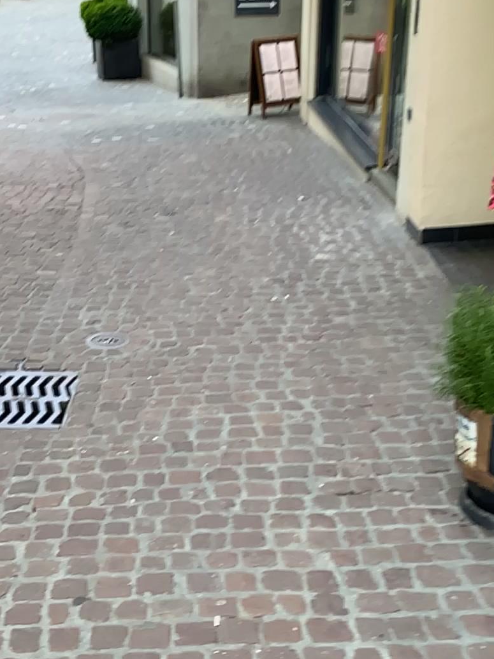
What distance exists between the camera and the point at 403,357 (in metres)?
4.46

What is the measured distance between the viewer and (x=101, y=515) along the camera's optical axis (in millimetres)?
3185

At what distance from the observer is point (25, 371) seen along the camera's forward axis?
4355 mm

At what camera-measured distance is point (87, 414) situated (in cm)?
396

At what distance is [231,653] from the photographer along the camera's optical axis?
8.20ft

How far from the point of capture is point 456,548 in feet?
9.69

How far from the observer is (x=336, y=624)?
2.61 metres

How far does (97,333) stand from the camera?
4821mm

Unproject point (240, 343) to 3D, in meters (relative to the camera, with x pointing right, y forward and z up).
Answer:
(-0.03, 4.69, -0.06)

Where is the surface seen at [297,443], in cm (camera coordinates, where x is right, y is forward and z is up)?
(18, 369, -41)

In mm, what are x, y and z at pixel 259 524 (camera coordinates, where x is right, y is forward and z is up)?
(38, 3124, -595)

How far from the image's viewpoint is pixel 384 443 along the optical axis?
3.67 m
